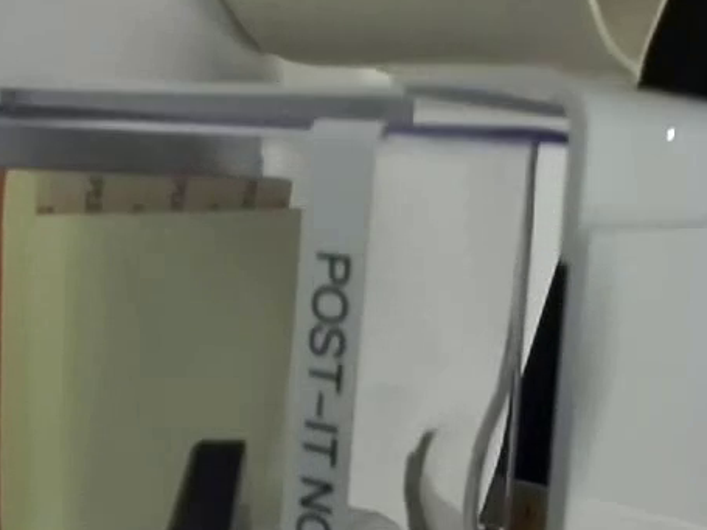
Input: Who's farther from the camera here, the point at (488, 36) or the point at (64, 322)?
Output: point at (488, 36)
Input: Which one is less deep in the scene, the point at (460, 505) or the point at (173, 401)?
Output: point at (460, 505)
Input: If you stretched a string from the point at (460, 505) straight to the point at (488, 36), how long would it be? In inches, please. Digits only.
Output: 4.9
